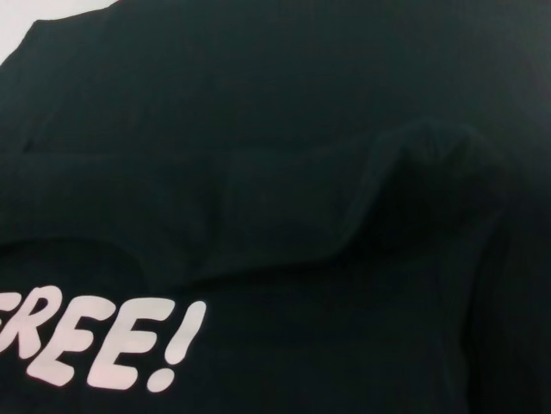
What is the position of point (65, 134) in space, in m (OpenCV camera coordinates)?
(-0.178, -0.062, 0.435)

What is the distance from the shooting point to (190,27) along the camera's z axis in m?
0.473

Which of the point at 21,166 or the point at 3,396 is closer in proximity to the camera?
the point at 3,396

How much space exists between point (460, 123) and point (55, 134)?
32.2 centimetres

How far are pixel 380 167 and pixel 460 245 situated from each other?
62 mm

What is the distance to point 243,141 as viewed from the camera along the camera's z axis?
0.353m

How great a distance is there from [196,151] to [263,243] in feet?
0.356

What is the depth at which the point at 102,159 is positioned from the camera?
0.396 meters

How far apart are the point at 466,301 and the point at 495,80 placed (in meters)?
0.147

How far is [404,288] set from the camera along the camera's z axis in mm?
247

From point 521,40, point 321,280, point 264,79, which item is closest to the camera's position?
point 321,280

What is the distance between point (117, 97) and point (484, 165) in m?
0.305

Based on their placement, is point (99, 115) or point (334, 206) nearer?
point (334, 206)

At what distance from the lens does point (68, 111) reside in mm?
454

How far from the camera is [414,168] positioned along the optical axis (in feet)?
0.914

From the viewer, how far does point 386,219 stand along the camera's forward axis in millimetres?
269

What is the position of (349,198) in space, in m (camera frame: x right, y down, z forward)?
(0.038, -0.005, 0.285)

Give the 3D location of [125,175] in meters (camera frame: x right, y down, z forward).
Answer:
(-0.111, -0.024, 0.375)

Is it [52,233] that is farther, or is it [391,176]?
[52,233]

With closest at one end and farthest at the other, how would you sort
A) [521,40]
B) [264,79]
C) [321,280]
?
[321,280]
[521,40]
[264,79]

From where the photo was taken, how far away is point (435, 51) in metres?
0.345

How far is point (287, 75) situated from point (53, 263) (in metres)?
0.206

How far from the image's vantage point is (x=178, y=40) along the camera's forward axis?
0.466 m
